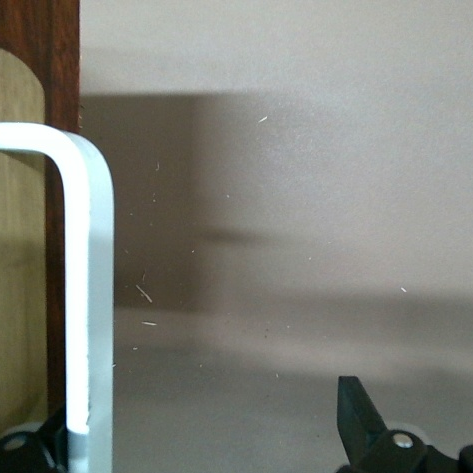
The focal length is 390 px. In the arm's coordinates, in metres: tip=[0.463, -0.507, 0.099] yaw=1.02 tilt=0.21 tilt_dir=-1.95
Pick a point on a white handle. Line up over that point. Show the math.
White handle: pixel (79, 160)
Going straight down, the gripper lands at: (266, 317)
Offset right in the image: about -0.020 m
Offset up in the image: about 0.092 m
Image right, in the arm's axes = (cos(yaw), sin(yaw)) = (cos(1.02), sin(1.02)) = (0.523, 0.852)
Image up, in the arm's axes = (-sin(yaw), cos(yaw)) = (-0.852, 0.523)
Move = offset right * image right + offset up * image up = -0.020 * (0.523, 0.852) + 0.092 * (-0.852, 0.523) = (-0.089, 0.031) m
Target = tip + move = (0.463, -0.507) + (-0.089, 0.031) = (0.374, -0.476) m
Distance to move = sqrt((-0.089)^2 + 0.031^2) = 0.094 m
Already lined up (within 0.02 m)? 0.094 >= 0.02, so no
